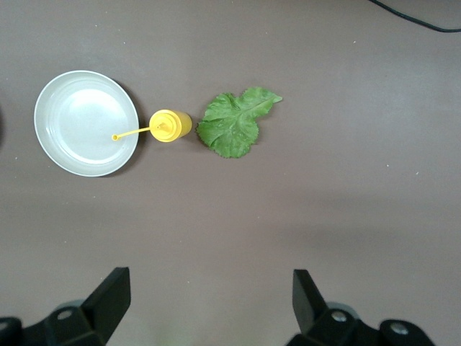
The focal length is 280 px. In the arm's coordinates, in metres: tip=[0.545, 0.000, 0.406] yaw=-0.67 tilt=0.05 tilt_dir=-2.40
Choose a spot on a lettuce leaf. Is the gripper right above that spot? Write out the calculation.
Lettuce leaf: pixel (227, 129)
Where the gripper would land: (226, 171)
Error right in the picture ~ 0.004 m
Error up in the picture ~ 0.085 m
Picture right, in the arm's axes = (cos(yaw), sin(yaw)) = (cos(-0.67), sin(-0.67)) = (0.784, -0.621)
Picture up, in the arm's axes = (-sin(yaw), cos(yaw)) = (0.621, 0.784)
Move = error right * picture right + error up * picture up = 0.004 * (0.784, -0.621) + 0.085 * (0.621, 0.784) = (0.056, 0.064) m
Target = tip + move = (0.545, 0.000) + (0.056, 0.064) = (0.601, 0.064) m
Distance to move = sqrt(0.056**2 + 0.064**2) = 0.085 m
Lined up (within 0.02 m)? 0.085 >= 0.02, so no
